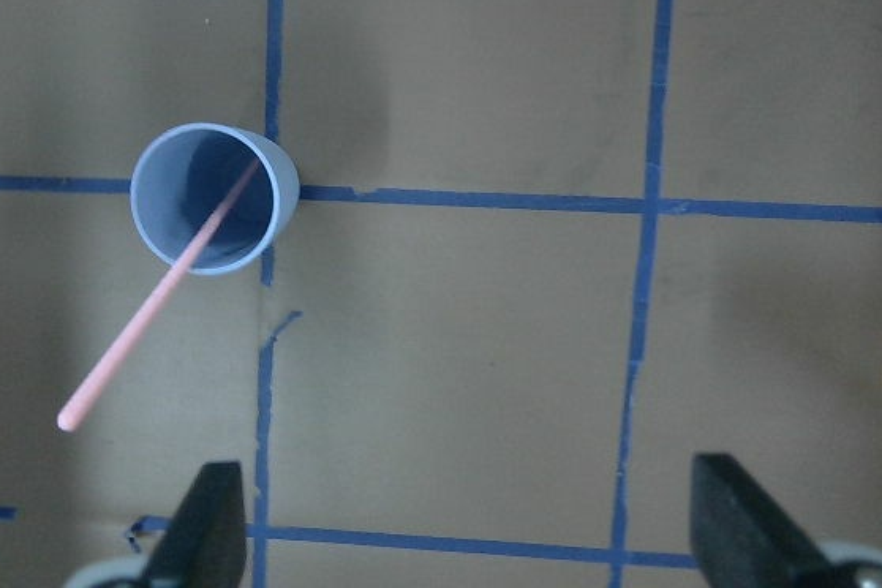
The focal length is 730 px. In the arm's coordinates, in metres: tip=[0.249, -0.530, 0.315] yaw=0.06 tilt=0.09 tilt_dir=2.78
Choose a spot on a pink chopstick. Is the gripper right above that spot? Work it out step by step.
Pink chopstick: pixel (79, 405)
Going straight down, the gripper lands at: (469, 269)
Offset right in the image ≈ -0.158 m
Offset up in the image ≈ -0.027 m
Image right, in the arm's axes = (cos(yaw), sin(yaw)) = (cos(0.06), sin(0.06)) = (0.998, 0.060)
Image up, in the arm's axes = (-sin(yaw), cos(yaw)) = (-0.060, 0.998)
Move = offset right × image right + offset up × image up = -0.158 × (0.998, 0.060) + (-0.027) × (-0.060, 0.998) = (-0.156, -0.036) m
New position = tip + move = (0.249, -0.530) + (-0.156, -0.036) = (0.093, -0.566) m
Length of the move = √((-0.156)² + (-0.036)²) = 0.160 m
Lined up (within 0.02 m)? 0.160 ≥ 0.02, so no
